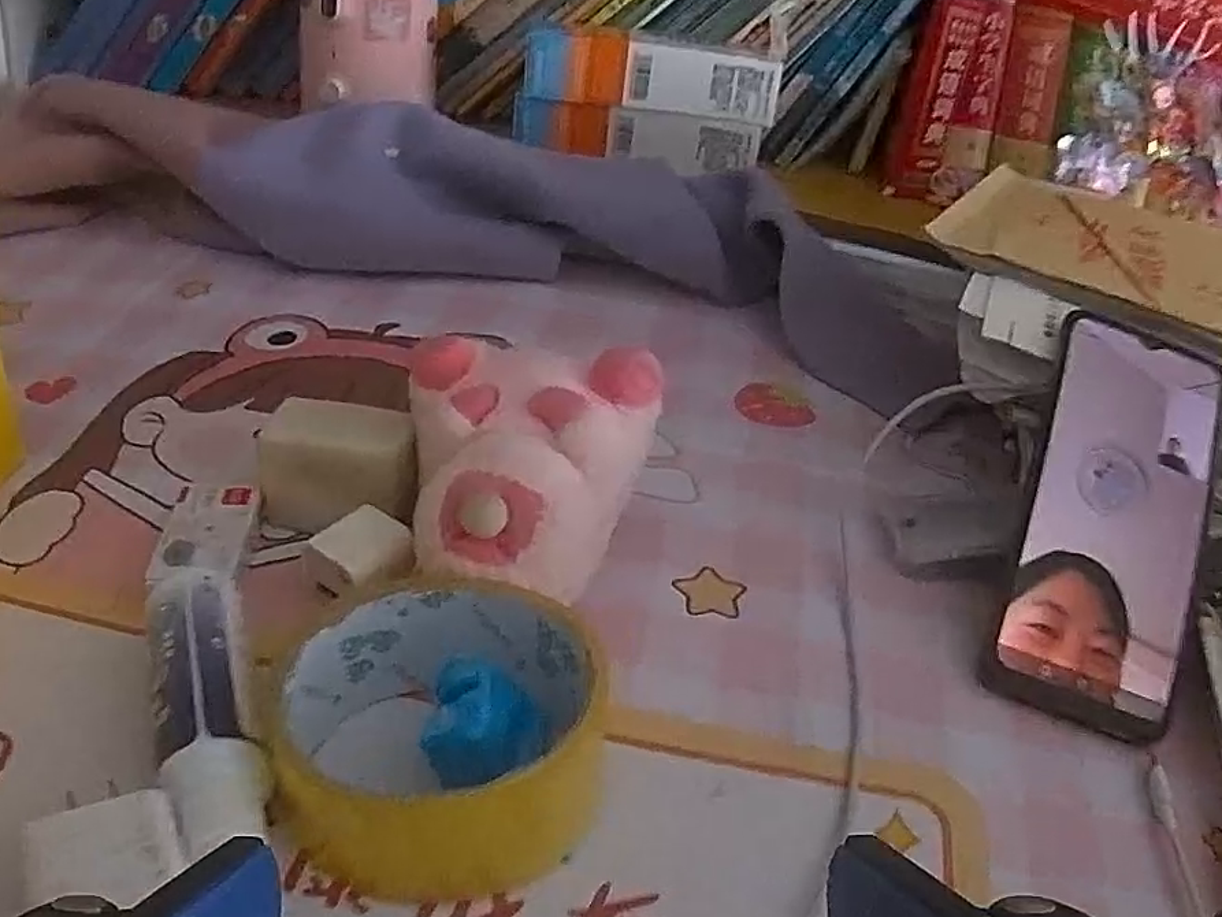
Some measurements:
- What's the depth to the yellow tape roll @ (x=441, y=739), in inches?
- About 10.1 in.
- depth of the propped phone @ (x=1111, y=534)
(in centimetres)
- That's 32.7 cm.
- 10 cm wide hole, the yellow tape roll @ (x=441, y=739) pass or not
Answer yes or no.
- yes
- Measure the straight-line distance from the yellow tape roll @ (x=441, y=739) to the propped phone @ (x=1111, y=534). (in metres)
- I get 0.247 m.
